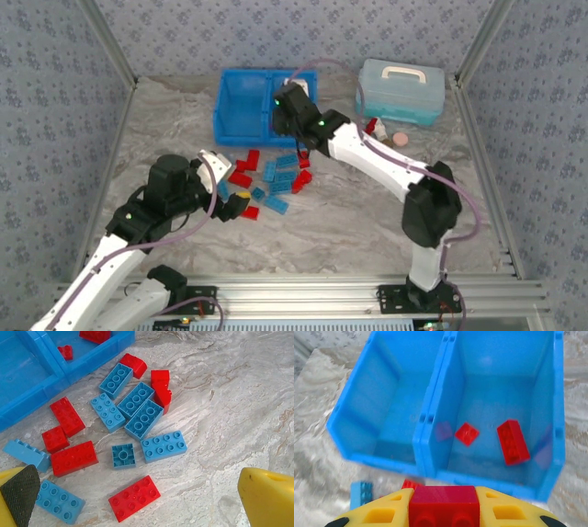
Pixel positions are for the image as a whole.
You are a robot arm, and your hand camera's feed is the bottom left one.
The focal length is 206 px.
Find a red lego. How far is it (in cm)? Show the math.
Position in the image: (134, 498)
Edge pixels: (113, 511), (155, 485)
Size in the image = sqrt((155 - 113)**2 + (511 - 485)**2) = 49 px
Real size ~ 6.3 cm
Distance = focal length * real size / size in the image = 206 * 6.3 / 49 = 26.5 cm
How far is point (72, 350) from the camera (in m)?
0.422
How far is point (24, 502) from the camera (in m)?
0.084
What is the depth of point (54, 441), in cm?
31.3
